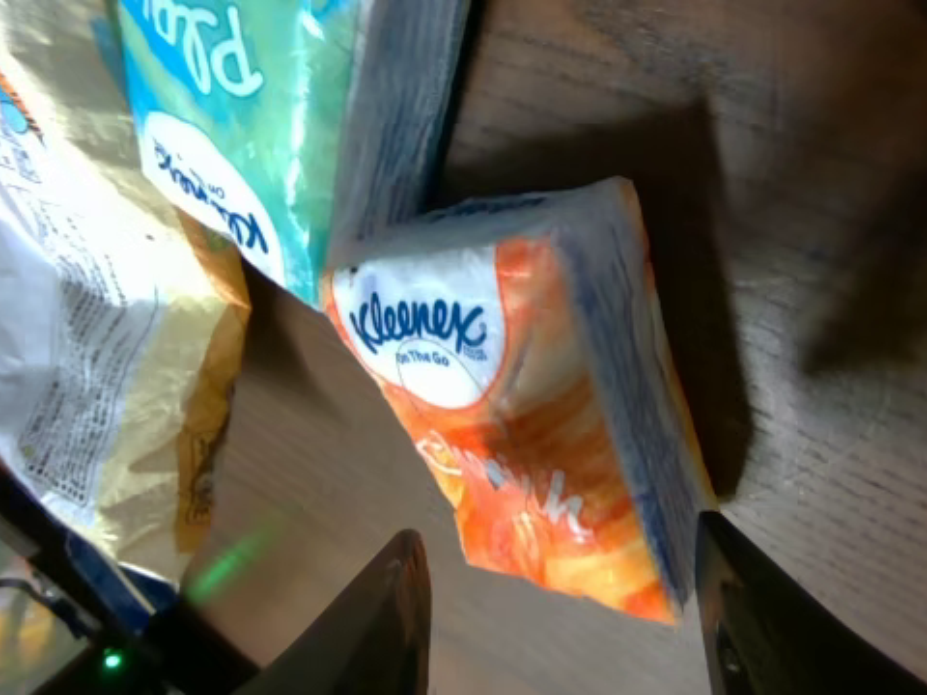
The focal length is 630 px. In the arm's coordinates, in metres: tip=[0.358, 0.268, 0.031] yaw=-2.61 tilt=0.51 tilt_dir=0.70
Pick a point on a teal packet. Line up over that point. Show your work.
Teal packet: at (290, 89)
Spot straight below the gripper: (569, 537)
Gap right in the picture ~ -0.043 m
Gap up in the picture ~ 0.066 m
Picture right, in the arm's axes = (cos(yaw), sin(yaw)) = (cos(-2.61), sin(-2.61)) = (-0.862, -0.507)
Picture up, in the arm's axes = (-sin(yaw), cos(yaw)) = (0.507, -0.862)
Move = gap right * picture right + gap up * picture up = -0.043 * (-0.862, -0.507) + 0.066 * (0.507, -0.862) = (0.071, -0.035) m
Target = tip + move = (0.358, 0.268) + (0.071, -0.035) = (0.429, 0.233) m
Distance to move = sqrt(0.071**2 + (-0.035)**2) = 0.079 m
Lined up before the move (within 0.02 m)? 0.079 >= 0.02, so no
